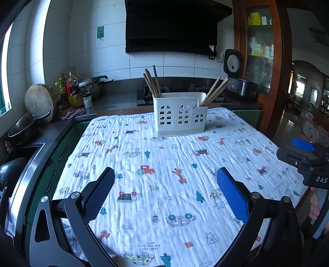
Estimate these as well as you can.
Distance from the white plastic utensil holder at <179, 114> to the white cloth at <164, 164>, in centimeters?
17.5cm.
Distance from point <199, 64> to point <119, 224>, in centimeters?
140.9cm.
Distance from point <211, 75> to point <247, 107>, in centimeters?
57.8cm.
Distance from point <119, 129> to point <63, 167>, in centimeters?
40.9cm.
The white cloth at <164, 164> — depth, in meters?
0.337m.
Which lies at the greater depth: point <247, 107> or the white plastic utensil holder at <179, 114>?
Point <247, 107>.
